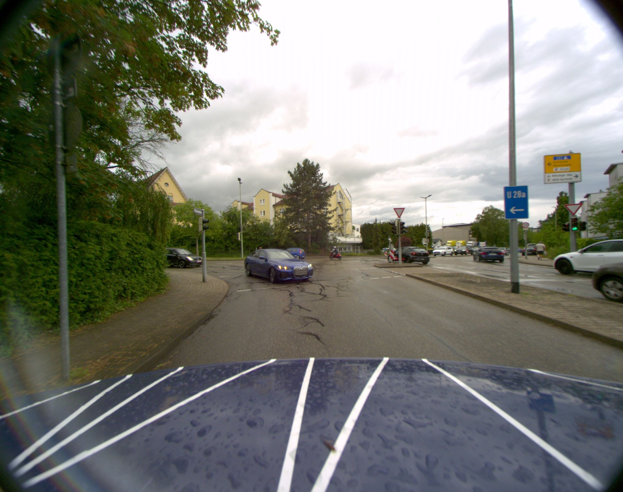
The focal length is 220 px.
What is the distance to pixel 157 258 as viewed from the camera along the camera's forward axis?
6900mm

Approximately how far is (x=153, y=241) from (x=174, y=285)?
3.06 m

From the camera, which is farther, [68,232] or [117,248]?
[117,248]

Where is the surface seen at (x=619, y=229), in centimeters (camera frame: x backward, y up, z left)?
(-1209, 103, -1695)

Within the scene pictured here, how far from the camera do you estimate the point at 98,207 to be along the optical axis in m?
3.88

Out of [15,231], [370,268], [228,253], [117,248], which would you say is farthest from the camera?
[228,253]

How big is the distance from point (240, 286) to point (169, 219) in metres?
3.94

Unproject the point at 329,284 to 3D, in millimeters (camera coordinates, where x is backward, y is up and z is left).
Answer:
(-9309, -1531, -726)

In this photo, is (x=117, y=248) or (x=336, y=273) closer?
(x=117, y=248)

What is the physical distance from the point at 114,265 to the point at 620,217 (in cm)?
2174

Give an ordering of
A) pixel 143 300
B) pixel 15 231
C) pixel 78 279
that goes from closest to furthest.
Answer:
pixel 15 231 → pixel 78 279 → pixel 143 300

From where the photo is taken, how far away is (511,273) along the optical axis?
11.2 metres

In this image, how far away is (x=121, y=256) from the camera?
17.0ft

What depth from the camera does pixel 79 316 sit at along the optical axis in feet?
13.3

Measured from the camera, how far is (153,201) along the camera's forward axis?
6.52m

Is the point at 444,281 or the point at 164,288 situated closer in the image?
the point at 164,288

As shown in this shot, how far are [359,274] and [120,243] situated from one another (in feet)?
32.6

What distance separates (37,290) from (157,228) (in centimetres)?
353

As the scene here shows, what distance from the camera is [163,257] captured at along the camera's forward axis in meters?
7.02

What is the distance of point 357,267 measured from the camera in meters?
15.5

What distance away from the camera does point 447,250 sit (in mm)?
37717

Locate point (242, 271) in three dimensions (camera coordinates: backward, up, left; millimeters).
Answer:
(-14621, -1532, 4703)

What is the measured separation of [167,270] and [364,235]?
58.9 m
